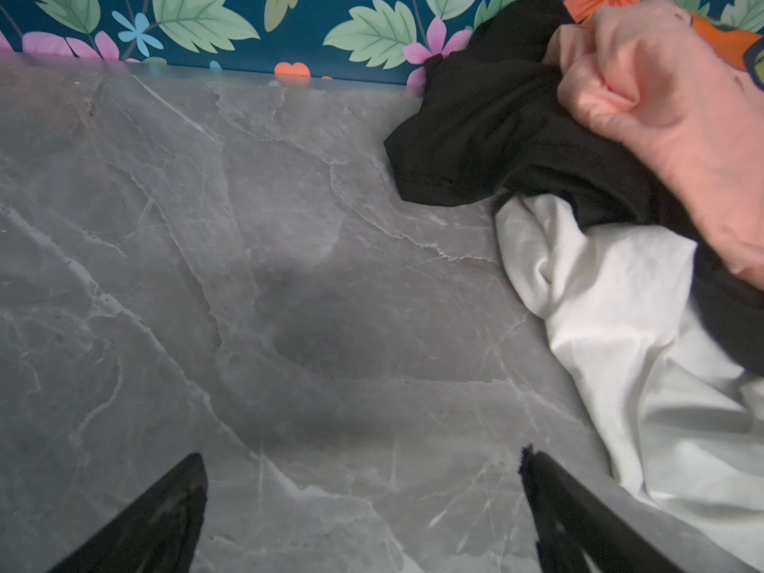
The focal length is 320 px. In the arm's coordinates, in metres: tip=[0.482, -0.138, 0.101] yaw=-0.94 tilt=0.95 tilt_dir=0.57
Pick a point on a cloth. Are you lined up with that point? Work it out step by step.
Cloth: at (730, 449)
Going straight down, the gripper lands at: (352, 471)
Gap right in the image ≈ 0.176 m
Gap up in the image ≈ 0.007 m
Image right, in the arm's axes = (cos(yaw), sin(yaw)) = (cos(-0.94), sin(-0.94)) = (0.590, -0.808)
Image up, in the arm's axes = (-sin(yaw), cos(yaw)) = (0.808, 0.590)
Move = gap right × image right + gap up × image up = 0.176 × (0.590, -0.808) + 0.007 × (0.808, 0.590) = (0.109, -0.138) m
New position = tip + move = (0.482, -0.138) + (0.109, -0.138) = (0.591, -0.276) m
Length of the move = √(0.109² + (-0.138)²) = 0.176 m
Lined up (within 0.02 m)? 0.176 ≥ 0.02, so no
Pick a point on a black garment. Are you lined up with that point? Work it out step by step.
Black garment: at (492, 134)
Going straight down, the gripper lands at: (352, 471)
Gap right in the image ≈ 0.089 m
Gap up in the image ≈ 0.189 m
Image right, in the arm's axes = (cos(yaw), sin(yaw)) = (cos(-0.94), sin(-0.94)) = (0.590, -0.808)
Image up, in the arm's axes = (-sin(yaw), cos(yaw)) = (0.808, 0.590)
Move = gap right × image right + gap up × image up = 0.089 × (0.590, -0.808) + 0.189 × (0.808, 0.590) = (0.205, 0.040) m
New position = tip + move = (0.482, -0.138) + (0.205, 0.040) = (0.687, -0.098) m
Length of the move = √(0.205² + 0.040²) = 0.209 m
Lined up (within 0.02 m)? 0.209 ≥ 0.02, so no
